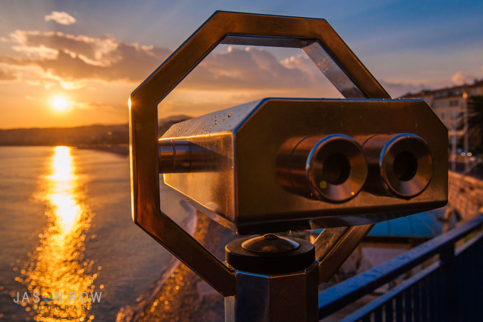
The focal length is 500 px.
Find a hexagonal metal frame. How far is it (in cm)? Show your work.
Position in the image: (179, 69)
Edges: (137, 224), (301, 19)
Apparent span = sqrt((301 - 137)^2 + (224 - 19)^2) = 263 px
Real span: about 40.4 cm
Depth = focal length * real span / apparent span = 500 * 40.4 / 263 = 76.8 cm
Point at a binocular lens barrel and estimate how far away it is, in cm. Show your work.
Position in the image: (325, 167)
Edges: (282, 165), (366, 169)
Apparent span = sqrt((366 - 282)^2 + (169 - 165)^2) = 84 px
Real span: about 10.3 cm
Depth = focal length * real span / apparent span = 500 * 10.3 / 84 = 61.3 cm
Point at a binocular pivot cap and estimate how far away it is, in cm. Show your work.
Position in the image: (270, 254)
Edges: (225, 254), (314, 255)
Apparent span = sqrt((314 - 225)^2 + (255 - 254)^2) = 89 px
Real span: about 14.5 cm
Depth = focal length * real span / apparent span = 500 * 14.5 / 89 = 81.5 cm
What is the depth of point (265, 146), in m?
0.61
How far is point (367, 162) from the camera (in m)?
0.63
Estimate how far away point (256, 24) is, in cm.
78.4
